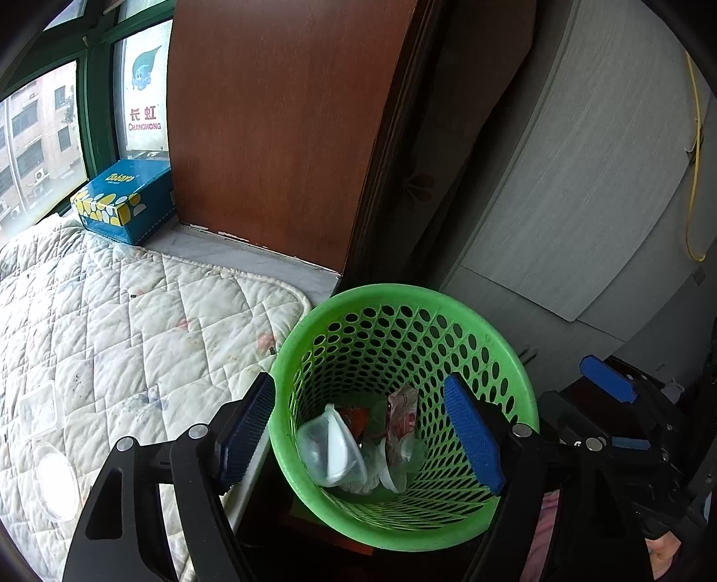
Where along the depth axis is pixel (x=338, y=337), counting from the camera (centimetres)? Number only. 30.4
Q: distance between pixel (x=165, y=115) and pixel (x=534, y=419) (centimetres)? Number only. 112.2
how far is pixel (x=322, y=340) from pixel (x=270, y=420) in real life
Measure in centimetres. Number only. 11.1
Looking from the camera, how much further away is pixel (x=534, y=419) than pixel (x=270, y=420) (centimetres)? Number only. 4.3
